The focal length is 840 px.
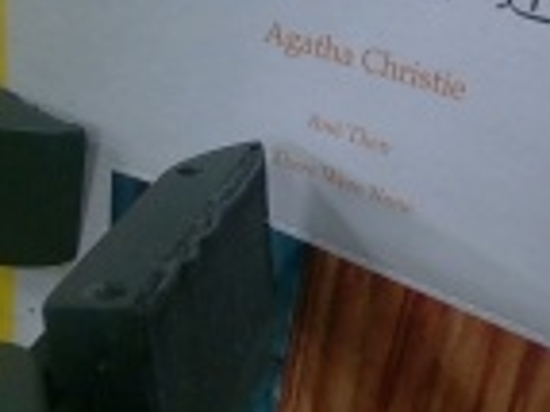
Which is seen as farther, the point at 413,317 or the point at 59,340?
the point at 413,317

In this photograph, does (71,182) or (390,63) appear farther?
(71,182)

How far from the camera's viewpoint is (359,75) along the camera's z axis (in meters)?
0.088

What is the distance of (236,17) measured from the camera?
0.307 feet

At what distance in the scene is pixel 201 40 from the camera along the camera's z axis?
97 millimetres

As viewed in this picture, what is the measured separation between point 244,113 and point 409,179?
0.068ft

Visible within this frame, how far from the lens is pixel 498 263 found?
0.085 m

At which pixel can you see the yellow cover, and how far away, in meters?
(425,75), 0.084 meters

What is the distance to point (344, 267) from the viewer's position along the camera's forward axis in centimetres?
9.5

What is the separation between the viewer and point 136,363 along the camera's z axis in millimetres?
69

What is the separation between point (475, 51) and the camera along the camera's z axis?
8.0 cm

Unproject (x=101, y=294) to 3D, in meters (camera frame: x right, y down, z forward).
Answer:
(-0.013, 0.007, 0.070)

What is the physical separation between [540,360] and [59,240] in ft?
0.205

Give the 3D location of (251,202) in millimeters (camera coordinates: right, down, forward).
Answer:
(-2, 0, 89)

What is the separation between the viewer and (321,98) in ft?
0.299
